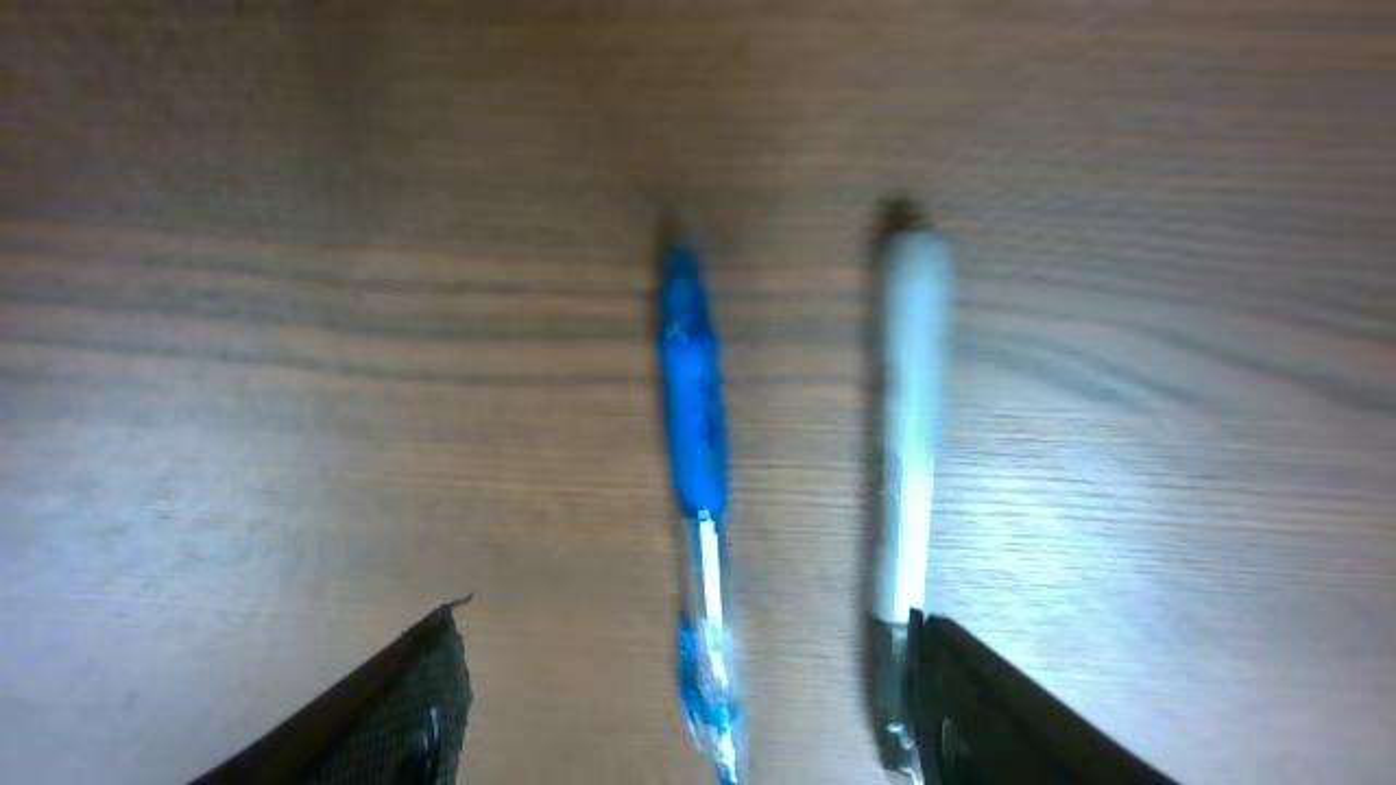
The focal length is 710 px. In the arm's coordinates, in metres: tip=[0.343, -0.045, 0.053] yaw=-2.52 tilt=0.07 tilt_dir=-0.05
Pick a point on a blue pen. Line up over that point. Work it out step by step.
Blue pen: at (694, 421)
Where the gripper would land: (707, 456)
Error right in the image ≈ -0.003 m
Error up in the image ≈ 0.008 m
Image right, in the arm's axes = (cos(yaw), sin(yaw)) = (cos(-2.52), sin(-2.52)) = (-0.813, -0.582)
Image up, in the arm's axes = (-sin(yaw), cos(yaw)) = (0.582, -0.813)
Move = error right × image right + error up × image up = -0.003 × (-0.813, -0.582) + 0.008 × (0.582, -0.813) = (0.007, -0.005) m
Goal = tip + move = (0.343, -0.045) + (0.007, -0.005) = (0.350, -0.050) m
Distance to move = √(0.007² + (-0.005)²) = 0.009 m
Lined up before the move (within 0.02 m)? 0.009 < 0.02, so yes
